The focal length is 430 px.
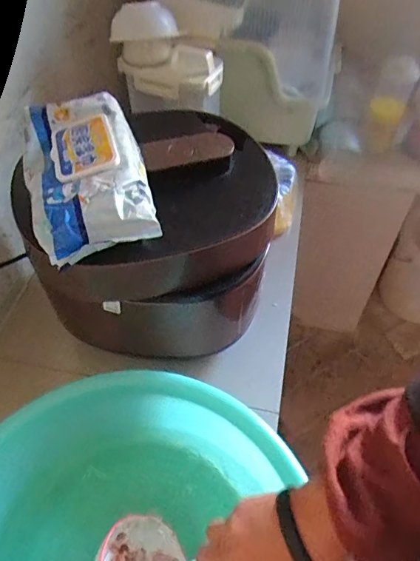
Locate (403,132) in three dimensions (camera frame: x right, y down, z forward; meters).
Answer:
(0.431, -0.329, 0.963)

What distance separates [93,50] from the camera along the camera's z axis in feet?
2.734

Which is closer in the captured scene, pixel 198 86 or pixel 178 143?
pixel 178 143

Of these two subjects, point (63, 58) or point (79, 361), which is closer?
point (79, 361)

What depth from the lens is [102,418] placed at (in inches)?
19.84

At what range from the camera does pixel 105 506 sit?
0.502m

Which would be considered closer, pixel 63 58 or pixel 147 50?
pixel 147 50

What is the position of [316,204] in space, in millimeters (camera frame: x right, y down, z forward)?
(270, -193, 1101)

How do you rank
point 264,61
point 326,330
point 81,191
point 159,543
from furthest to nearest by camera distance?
point 326,330 > point 264,61 > point 159,543 > point 81,191

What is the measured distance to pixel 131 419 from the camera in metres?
0.510

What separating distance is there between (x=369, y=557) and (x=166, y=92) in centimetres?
63.1

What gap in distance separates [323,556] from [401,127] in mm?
899

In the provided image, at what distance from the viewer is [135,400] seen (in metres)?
0.504

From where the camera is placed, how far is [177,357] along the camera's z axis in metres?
0.593

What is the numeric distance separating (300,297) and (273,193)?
0.910 meters

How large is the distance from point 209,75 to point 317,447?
3.457 feet

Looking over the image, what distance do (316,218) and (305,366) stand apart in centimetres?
50.1

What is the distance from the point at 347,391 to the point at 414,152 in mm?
757

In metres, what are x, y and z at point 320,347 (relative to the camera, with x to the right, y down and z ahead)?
(0.361, 0.218, 1.411)

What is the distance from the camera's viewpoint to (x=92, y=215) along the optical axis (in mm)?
390

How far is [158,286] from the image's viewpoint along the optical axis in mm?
472

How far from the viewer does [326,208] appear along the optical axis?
3.616 ft

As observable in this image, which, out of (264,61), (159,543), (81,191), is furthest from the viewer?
(264,61)
